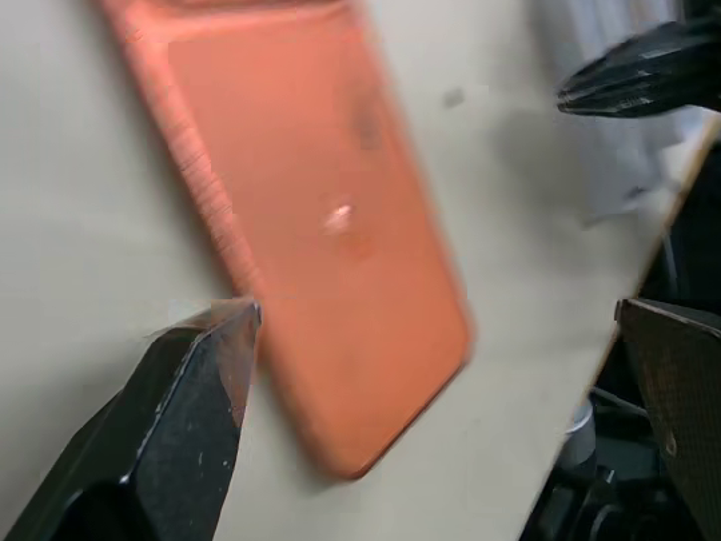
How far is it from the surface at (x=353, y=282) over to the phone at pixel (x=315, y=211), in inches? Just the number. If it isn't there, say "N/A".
0.8
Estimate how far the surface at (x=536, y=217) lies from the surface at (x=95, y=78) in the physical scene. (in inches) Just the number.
6.5
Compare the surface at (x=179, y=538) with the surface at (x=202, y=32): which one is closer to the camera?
surface at (x=179, y=538)
